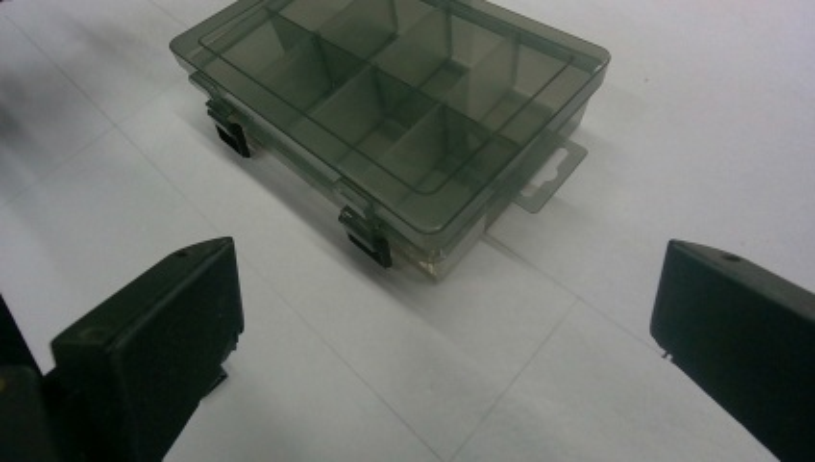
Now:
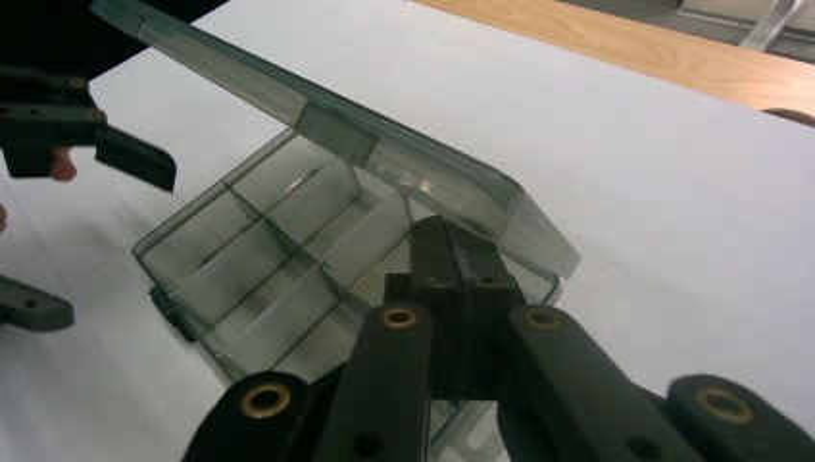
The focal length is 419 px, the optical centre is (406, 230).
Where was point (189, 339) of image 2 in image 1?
[244, 155]
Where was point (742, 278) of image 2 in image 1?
[767, 88]
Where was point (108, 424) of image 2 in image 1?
[174, 226]
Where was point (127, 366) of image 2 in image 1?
[184, 183]
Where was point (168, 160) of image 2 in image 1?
moved
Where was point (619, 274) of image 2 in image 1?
[650, 90]
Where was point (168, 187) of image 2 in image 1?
moved
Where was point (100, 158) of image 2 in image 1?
moved
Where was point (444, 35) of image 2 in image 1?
out of view
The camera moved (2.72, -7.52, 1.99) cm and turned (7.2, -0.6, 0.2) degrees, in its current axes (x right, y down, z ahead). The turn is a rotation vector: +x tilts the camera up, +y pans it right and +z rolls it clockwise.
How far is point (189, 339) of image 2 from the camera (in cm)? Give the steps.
Match in image 1: (244, 155)
Lens distortion: small
Corrected for the turn = (244, 155) rotated by (-7.2, 0.6, -0.2) degrees = (251, 209)
Parallax in y = 209 - 339 = -130 px
Pixels from centre = 209 - 230 = -21 px
Depth = (focal length * move down - pixels from centre * move ahead) / parallax = (419 * (-7.52) - (-21) * 1.99) / (-130) = (-3150.88 - (-41.79)) / (-130) = -3109.09 / (-130) = 23.9 cm
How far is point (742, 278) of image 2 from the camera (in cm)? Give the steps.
Match in image 1: (767, 88)
Lens distortion: small
Corrected for the turn = (767, 88) rotated by (-7.2, 0.6, -0.2) degrees = (762, 142)
Parallax in y = 142 - 278 = -136 px
Pixels from centre = 142 - 230 = -88 px
Depth = (focal length * move down - pixels from centre * move ahead) / parallax = (419 * (-7.52) - (-88) * 1.99) / (-136) = (-3150.88 - (-175.12)) / (-136) = -2975.76 / (-136) = 21.9 cm
